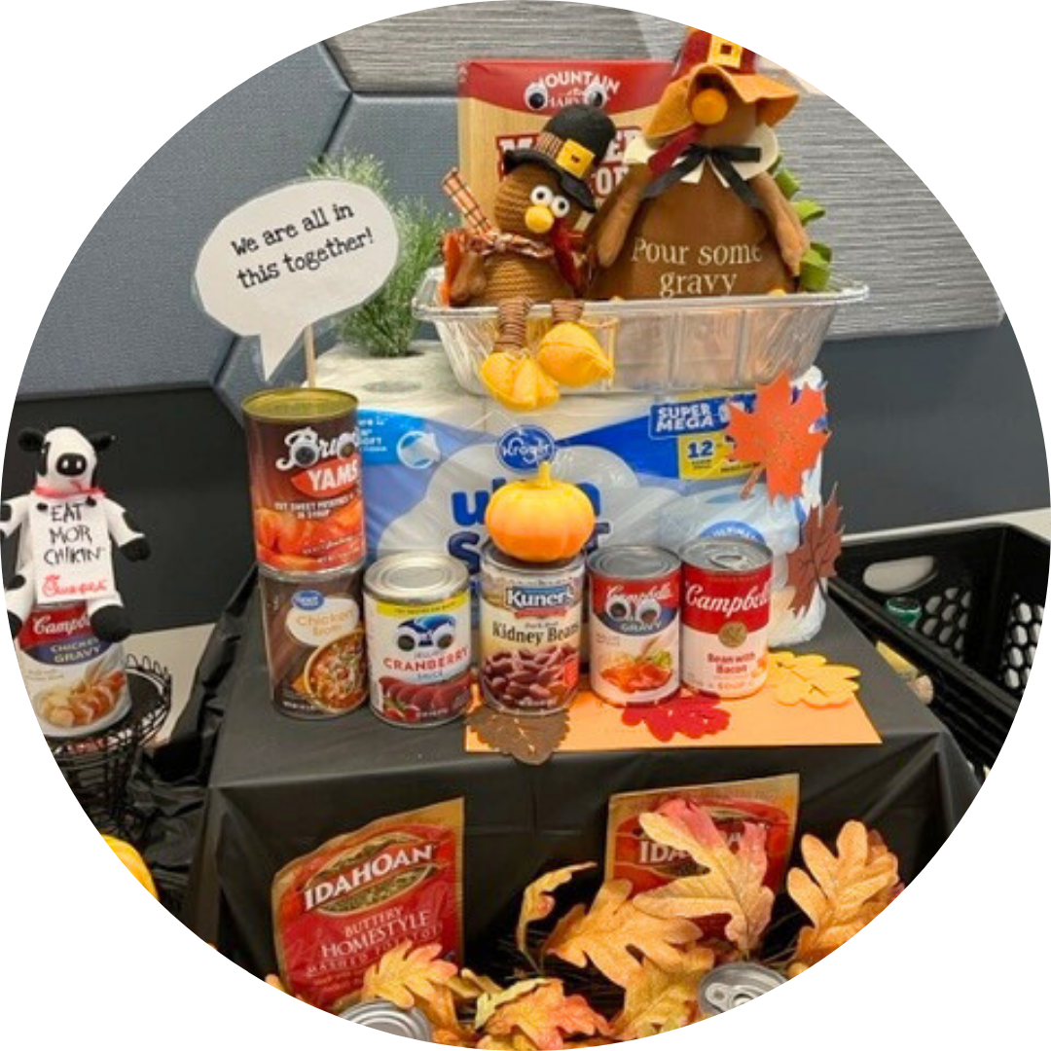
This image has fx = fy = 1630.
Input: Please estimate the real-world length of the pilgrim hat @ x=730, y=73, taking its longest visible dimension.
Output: 95 millimeters
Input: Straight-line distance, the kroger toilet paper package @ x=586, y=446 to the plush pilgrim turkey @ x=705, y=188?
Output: 206 millimeters
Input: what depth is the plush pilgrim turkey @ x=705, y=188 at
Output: 1170 millimeters
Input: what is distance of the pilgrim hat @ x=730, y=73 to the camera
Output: 1180 millimeters
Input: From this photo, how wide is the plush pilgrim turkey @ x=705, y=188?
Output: 128 millimeters
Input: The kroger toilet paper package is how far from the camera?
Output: 1218 millimeters
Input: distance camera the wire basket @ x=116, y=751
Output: 1328 millimeters
